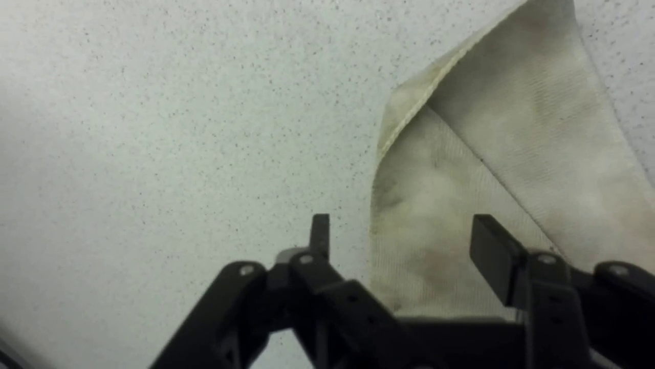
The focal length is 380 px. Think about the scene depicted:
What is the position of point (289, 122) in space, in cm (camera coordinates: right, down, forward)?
(-3.0, -4.8, 28.9)

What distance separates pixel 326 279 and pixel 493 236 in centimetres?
7.4

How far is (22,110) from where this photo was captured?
0.406 meters

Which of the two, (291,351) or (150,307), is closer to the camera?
(291,351)

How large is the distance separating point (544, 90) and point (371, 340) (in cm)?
20.5

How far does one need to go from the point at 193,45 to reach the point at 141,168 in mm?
131

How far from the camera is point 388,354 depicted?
0.245 ft

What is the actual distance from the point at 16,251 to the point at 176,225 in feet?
0.904

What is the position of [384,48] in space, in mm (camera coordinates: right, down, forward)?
(37, -91, 251)

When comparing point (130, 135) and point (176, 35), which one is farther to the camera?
point (130, 135)

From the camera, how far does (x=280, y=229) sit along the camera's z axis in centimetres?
31.5

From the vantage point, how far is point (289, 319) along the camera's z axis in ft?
0.393

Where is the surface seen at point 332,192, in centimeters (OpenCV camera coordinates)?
(0.3, 0.5, 28.9)

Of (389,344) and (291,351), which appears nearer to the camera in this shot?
(389,344)

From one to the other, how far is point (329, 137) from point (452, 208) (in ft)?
0.332

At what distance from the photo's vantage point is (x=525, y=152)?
0.763 feet

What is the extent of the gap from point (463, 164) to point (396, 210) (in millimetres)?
57

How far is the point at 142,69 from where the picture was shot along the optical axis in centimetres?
33.2

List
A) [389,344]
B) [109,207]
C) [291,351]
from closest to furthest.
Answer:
[389,344]
[291,351]
[109,207]

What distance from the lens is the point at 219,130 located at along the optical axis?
0.316 meters

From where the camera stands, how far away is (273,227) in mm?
317

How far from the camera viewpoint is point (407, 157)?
0.252 meters

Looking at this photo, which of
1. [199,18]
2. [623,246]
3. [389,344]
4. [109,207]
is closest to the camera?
[389,344]
